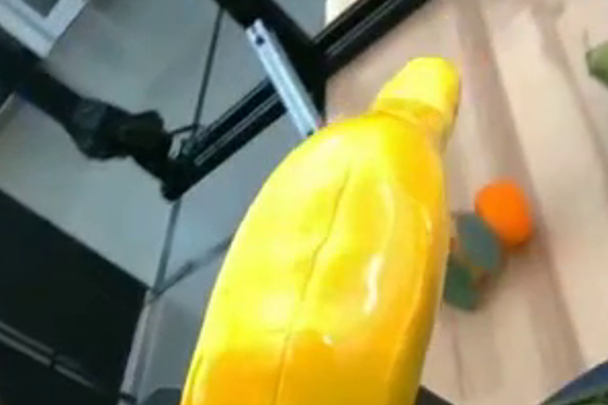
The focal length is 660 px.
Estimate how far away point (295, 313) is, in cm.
8.6
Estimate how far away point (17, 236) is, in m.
2.445
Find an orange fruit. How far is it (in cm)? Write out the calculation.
Pixel: (502, 199)
Endpoints: (487, 186), (530, 235)
Apparent size = sqrt((530 - 487)^2 + (235 - 186)^2) = 65 px
Physical size: about 4.1 cm
Depth = focal length * physical size / apparent size = 660 * 4.1 / 65 = 41.6 cm
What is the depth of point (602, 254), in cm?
38.0
